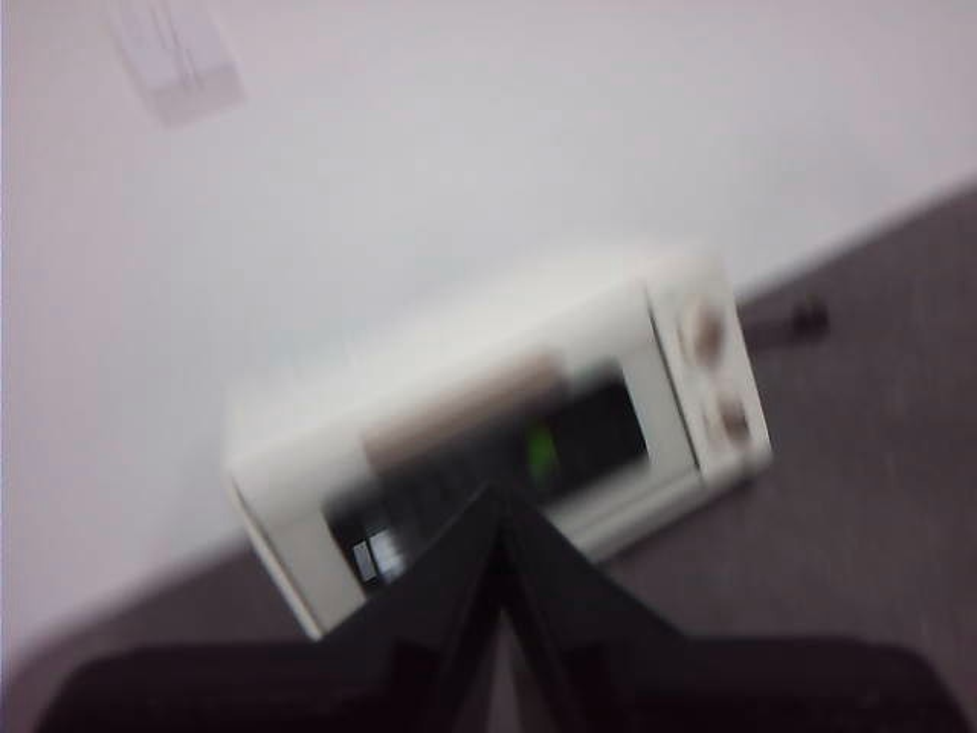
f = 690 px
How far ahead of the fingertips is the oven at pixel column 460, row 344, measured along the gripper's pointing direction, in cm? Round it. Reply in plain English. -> The remaining forward travel before the fingers are even with the oven at pixel column 460, row 344 is 35 cm.
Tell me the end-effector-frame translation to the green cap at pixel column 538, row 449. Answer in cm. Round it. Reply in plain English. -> The TCP reaches the green cap at pixel column 538, row 449 after a tool-frame translation of 2 cm to the right, 15 cm down and 32 cm forward.
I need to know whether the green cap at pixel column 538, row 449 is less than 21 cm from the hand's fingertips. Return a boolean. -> false
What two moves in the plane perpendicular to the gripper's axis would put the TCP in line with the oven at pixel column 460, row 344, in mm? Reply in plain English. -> The alignment correction needed for the oven at pixel column 460, row 344 in the gripper's own frame is 29 mm to the left and 81 mm down.
